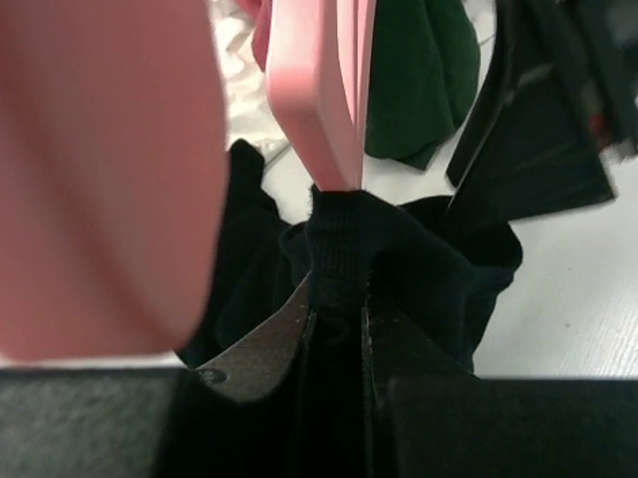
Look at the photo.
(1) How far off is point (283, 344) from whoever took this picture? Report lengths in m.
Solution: 0.095
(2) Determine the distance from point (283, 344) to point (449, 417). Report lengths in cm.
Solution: 6.4
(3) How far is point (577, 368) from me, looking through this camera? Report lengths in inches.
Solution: 16.6
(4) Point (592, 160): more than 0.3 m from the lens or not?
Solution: no
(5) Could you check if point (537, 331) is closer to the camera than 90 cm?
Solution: yes
